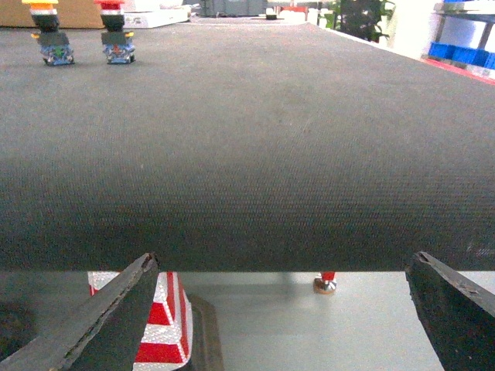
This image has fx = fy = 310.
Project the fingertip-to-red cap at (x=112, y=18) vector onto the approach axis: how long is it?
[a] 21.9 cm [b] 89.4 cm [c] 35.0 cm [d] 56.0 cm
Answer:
[c]
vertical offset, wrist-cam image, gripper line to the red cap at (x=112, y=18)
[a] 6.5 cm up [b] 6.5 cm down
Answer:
[a]
